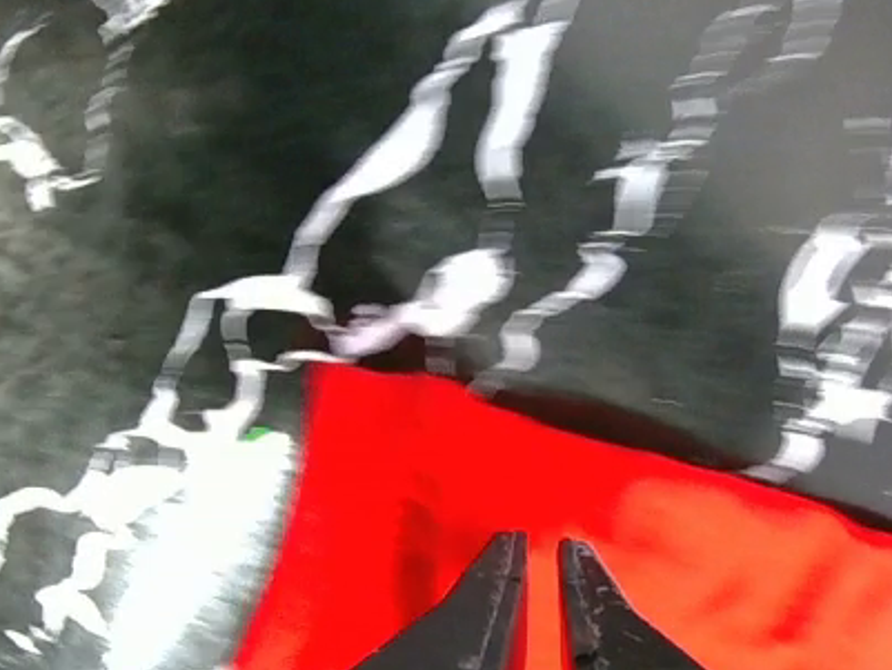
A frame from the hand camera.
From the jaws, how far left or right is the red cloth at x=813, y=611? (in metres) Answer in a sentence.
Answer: Compared with the fingertips, the red cloth at x=813, y=611 sits off to the side by 0.07 m to the right.
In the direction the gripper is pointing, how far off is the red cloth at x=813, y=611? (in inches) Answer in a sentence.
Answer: Counting only the direction the gripper points, the red cloth at x=813, y=611 is ahead of the jaw tips by 1 in.
